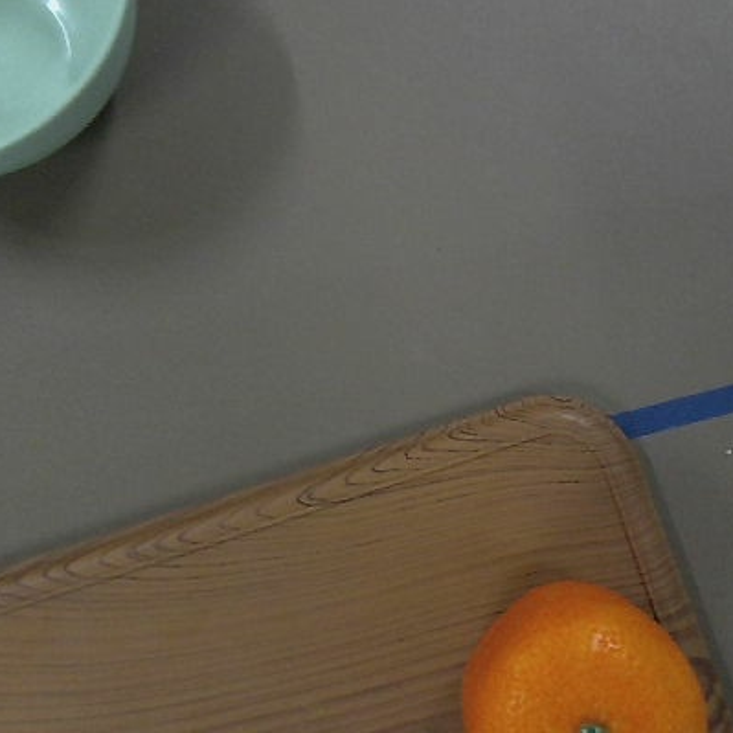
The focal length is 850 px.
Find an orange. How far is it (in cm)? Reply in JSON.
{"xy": [574, 660], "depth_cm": 23.9}
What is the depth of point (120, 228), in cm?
32.8
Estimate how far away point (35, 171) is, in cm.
33.3
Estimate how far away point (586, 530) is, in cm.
29.7
